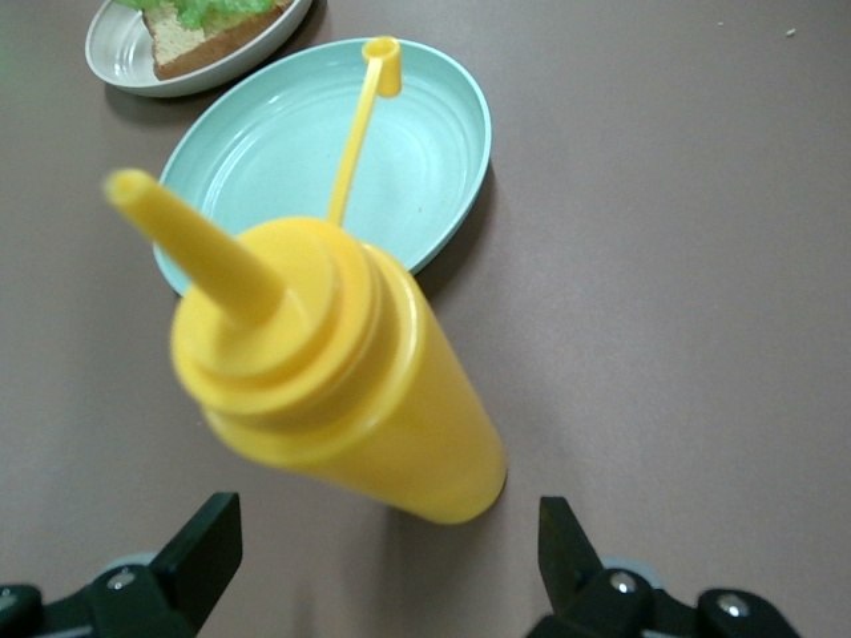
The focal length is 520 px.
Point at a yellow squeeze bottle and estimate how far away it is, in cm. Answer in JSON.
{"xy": [314, 358], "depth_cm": 8.0}
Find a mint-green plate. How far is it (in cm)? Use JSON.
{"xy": [255, 162], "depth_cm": 32.2}
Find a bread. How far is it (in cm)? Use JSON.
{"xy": [184, 49], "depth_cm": 37.6}
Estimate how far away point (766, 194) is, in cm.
23.9
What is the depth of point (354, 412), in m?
0.087
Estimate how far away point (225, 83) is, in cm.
38.0
